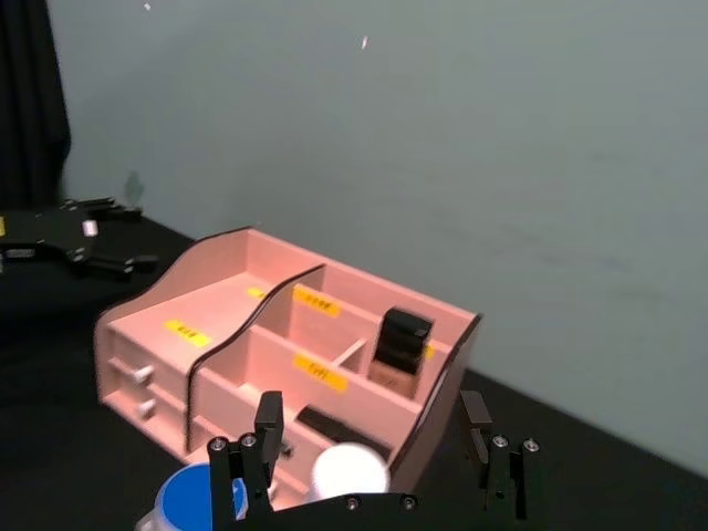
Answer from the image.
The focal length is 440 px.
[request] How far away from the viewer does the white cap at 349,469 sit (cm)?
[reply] About 20.1 cm.
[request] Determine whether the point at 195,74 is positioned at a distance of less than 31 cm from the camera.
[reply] No.
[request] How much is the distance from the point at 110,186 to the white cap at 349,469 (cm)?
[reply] About 92.0 cm.
